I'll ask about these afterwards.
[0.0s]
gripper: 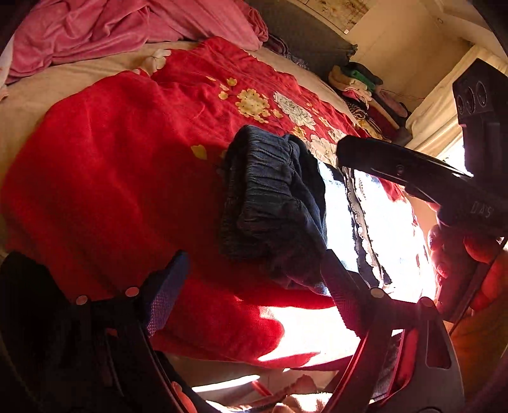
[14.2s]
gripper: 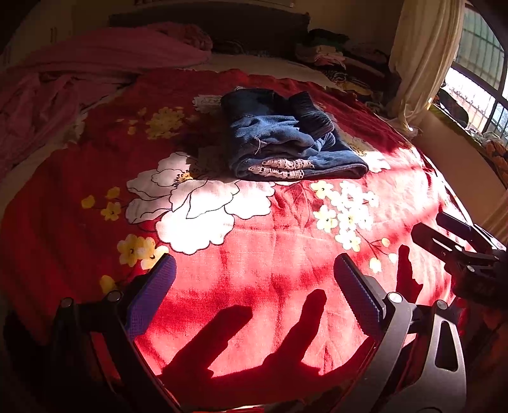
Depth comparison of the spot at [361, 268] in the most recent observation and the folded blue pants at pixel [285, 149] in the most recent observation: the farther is the folded blue pants at pixel [285, 149] in the most recent observation.
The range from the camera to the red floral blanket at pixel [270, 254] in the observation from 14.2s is 15.4cm.
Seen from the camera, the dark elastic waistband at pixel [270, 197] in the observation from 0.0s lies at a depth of 12.2cm.
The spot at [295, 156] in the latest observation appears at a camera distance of 20.5cm.
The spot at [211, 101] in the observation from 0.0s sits 24.0cm from the camera.
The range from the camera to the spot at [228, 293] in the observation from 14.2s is 13.0cm.
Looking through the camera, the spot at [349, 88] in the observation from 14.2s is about 137.6cm away.
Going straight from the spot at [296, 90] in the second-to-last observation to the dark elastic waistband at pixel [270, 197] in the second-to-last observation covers 55.6cm.
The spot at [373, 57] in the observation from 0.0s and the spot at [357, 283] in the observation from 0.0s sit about 270.5cm from each other.
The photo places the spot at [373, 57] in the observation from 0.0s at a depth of 153.7cm.
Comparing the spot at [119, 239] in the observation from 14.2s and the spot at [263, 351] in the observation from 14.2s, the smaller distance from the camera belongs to the spot at [263, 351] in the observation from 14.2s.
